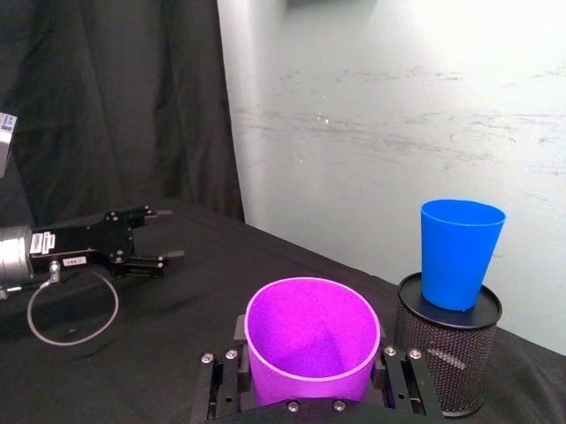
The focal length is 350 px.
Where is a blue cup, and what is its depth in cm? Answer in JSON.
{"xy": [461, 230], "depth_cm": 25.7}
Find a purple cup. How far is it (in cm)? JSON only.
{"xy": [311, 329], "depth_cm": 16.6}
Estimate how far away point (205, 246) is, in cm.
62.3
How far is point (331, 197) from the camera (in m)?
0.912
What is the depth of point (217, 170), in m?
1.013
